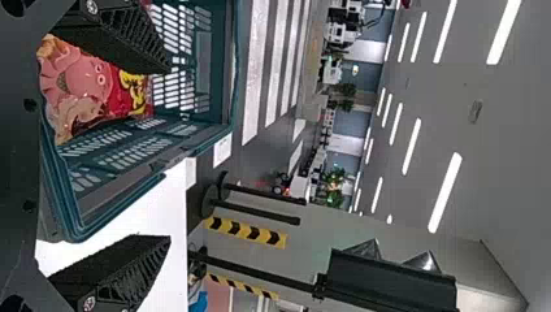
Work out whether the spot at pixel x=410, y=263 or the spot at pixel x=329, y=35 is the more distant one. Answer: spot at pixel x=329, y=35
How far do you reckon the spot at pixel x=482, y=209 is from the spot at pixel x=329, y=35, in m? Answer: 6.82
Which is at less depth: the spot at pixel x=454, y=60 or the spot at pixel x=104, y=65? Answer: spot at pixel x=104, y=65
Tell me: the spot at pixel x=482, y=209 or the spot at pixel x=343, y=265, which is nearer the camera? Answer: spot at pixel x=343, y=265
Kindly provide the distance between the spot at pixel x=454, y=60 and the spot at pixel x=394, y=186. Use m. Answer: 3.28
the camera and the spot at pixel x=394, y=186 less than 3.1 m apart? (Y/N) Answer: N
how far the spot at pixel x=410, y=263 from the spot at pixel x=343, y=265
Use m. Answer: 0.45
